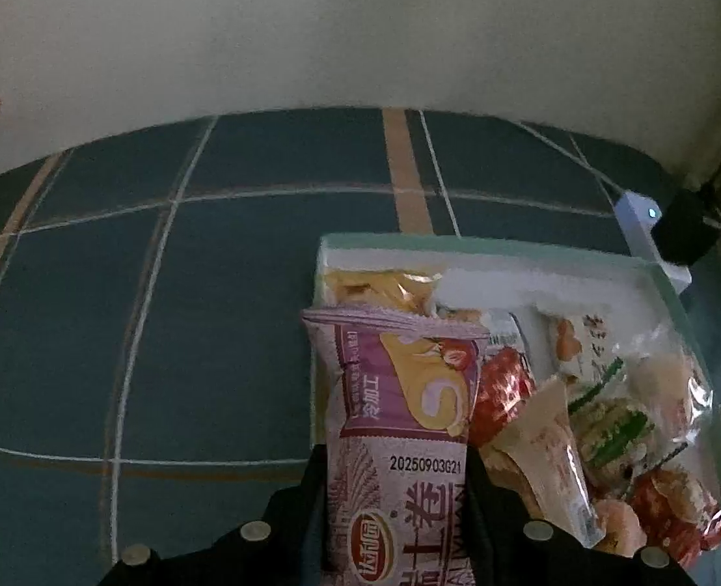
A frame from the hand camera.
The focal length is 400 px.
What is the distance between the camera and the point at 662,154? Answer: 46.1 cm.
Along the viewing direction, how far away is the blue checked cloth at 67,331? Answer: 24.4 cm.
Not the pixel distance, the real one: how far is the blue checked cloth at 67,331 from the pale green tray at 458,246? Answer: 30.0 cm.
Could you estimate how far the pale green tray at 458,246 is from the camera? Answer: 27.2 cm.
Tell me the distance from the camera to the point at 617,456. Answer: 17.7 cm.
Which would the camera see as farther away: the point at 709,448 or the point at 660,568? Answer: The point at 709,448.
Can you measure the point at 95,480 to the point at 709,448? Answer: 42.9 cm.
